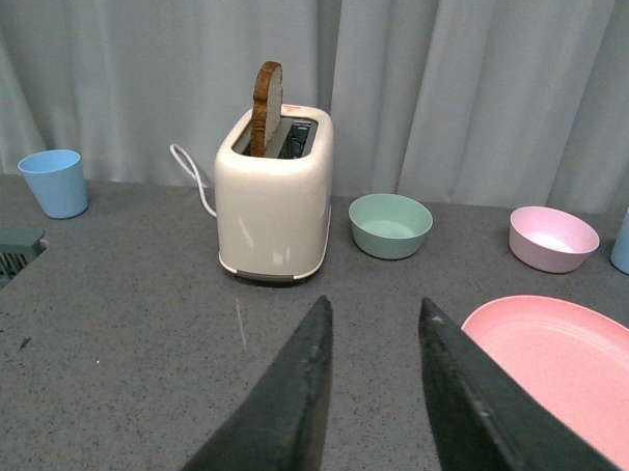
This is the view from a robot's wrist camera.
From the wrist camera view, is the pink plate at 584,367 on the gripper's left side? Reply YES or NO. NO.
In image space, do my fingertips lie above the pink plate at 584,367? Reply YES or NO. YES.
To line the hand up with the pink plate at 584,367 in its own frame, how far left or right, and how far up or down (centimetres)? Right: 25.5 centimetres, then down: 26.8 centimetres.
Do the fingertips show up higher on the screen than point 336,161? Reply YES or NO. NO.
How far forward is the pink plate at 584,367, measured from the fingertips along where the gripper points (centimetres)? 22.2 centimetres.
